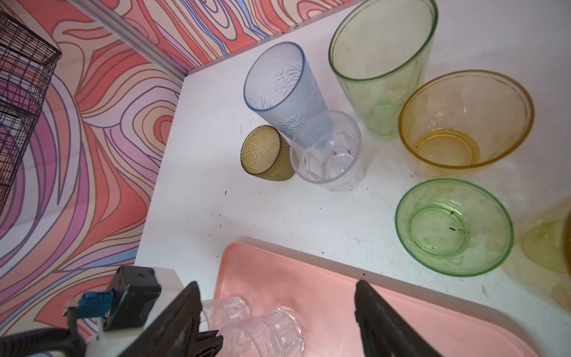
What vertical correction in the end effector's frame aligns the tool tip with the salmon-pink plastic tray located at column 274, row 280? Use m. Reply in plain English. Move 0.187 m down.
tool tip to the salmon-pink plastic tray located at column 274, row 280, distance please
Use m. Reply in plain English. About 0.239 m straight-line.
